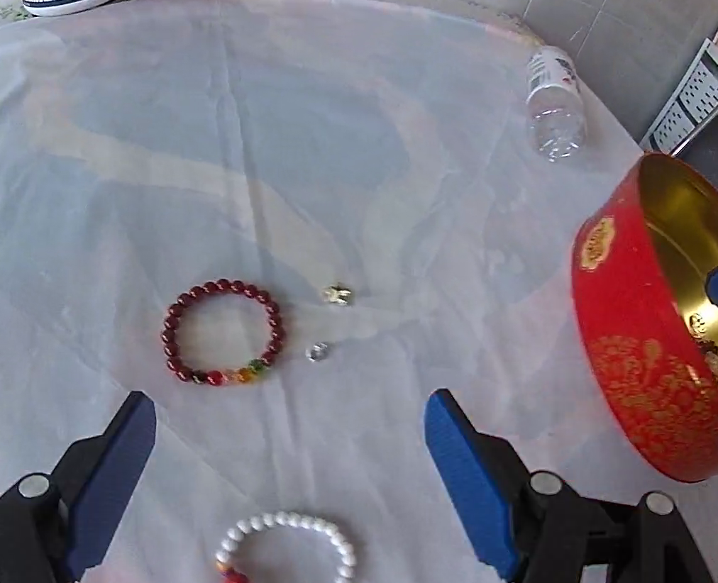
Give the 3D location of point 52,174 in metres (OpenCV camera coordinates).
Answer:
(-0.208, -0.082, 0.238)

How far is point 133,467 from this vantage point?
8.8 centimetres

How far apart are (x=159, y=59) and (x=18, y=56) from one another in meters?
0.169

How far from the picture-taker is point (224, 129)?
296mm

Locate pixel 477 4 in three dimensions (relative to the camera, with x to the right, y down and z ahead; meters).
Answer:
(0.225, -0.484, 0.611)

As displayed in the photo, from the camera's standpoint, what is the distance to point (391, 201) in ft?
0.978

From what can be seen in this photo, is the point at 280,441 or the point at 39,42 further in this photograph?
the point at 39,42

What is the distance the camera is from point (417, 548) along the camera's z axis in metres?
0.186

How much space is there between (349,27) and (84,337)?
42.2cm

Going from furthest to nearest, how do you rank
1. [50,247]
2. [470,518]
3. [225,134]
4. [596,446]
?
[225,134] > [596,446] > [50,247] > [470,518]

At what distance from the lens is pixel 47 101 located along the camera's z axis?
10.68 inches

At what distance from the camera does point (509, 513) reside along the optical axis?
0.237 feet

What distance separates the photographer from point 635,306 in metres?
0.230

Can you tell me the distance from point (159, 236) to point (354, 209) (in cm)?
12.6

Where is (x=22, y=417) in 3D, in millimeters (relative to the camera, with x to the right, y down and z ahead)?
(-164, 65, 162)

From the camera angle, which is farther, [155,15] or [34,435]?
[155,15]

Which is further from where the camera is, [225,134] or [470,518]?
[225,134]

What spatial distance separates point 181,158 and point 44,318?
143 mm

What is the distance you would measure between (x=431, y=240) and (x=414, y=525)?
0.178 m

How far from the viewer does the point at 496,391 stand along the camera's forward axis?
0.242m

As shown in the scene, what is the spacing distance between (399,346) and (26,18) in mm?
550

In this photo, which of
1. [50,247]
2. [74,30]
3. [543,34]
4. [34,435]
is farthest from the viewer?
[543,34]

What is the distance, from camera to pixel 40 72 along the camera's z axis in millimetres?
287
